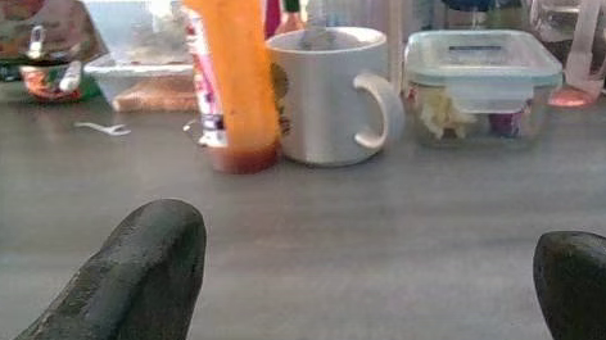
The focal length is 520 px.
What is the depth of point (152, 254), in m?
0.077
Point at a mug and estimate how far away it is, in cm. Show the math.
Position in the image: (340, 109)
Endpoints: (278, 103), (393, 87)
Span in the image = √((393 − 278)² + (103 − 87)²) = 116 px
True span ≈ 8.4 cm
Depth = focal length × true span / span in the image = 520 × 8.4 / 116 = 37.7 cm
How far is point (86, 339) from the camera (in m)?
0.061
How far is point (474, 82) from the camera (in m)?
0.365
